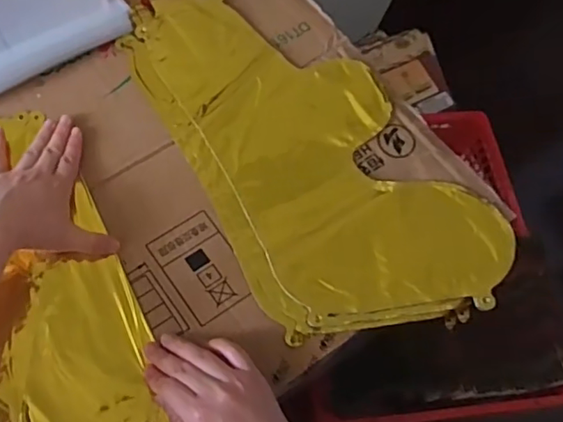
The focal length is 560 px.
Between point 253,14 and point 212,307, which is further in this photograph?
point 253,14

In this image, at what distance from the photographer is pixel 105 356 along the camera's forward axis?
45.0 cm

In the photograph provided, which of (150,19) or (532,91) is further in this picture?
(532,91)

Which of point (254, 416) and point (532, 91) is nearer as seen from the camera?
point (254, 416)

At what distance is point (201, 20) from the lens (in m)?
0.601

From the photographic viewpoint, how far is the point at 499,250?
0.566 metres

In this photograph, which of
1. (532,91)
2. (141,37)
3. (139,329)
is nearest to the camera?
(139,329)

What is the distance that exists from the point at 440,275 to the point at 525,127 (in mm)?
1609

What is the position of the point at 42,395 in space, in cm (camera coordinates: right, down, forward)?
(-19.1, 14.8, 41.5)

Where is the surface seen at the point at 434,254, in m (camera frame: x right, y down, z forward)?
(0.137, 0.042, 0.556)

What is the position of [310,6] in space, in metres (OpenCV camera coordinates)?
(0.026, -0.222, 0.647)

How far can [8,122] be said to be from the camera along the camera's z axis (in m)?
0.514

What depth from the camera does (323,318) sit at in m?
0.509

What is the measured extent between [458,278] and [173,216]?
26.7cm

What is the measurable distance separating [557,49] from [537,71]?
0.080 metres

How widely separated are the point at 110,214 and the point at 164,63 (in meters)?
0.176

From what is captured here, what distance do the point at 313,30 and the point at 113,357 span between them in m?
0.404

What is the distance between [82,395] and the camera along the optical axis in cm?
42.8

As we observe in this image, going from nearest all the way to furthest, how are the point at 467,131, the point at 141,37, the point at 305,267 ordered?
1. the point at 305,267
2. the point at 141,37
3. the point at 467,131

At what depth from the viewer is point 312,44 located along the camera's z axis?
2.073ft

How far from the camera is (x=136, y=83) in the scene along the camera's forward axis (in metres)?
0.563

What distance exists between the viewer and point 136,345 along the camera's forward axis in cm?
46.1

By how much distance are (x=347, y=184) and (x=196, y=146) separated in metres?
0.150
